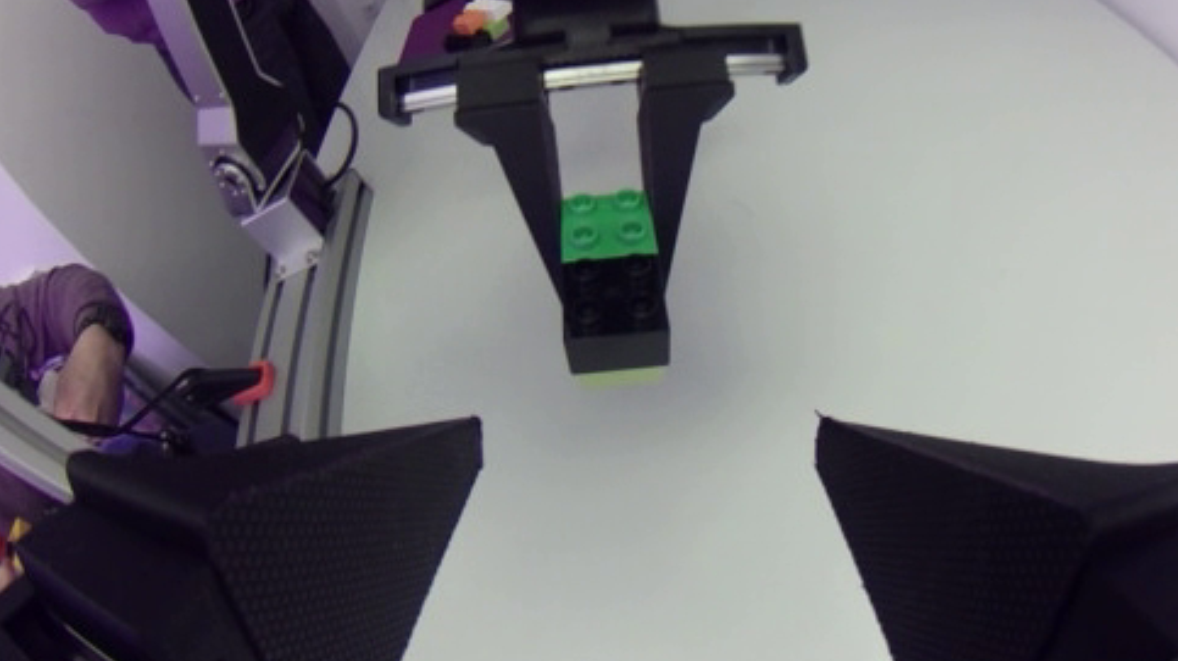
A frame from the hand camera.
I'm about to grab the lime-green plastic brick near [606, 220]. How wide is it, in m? 0.03 m.
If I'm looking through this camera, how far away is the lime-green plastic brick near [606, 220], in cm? 19 cm.
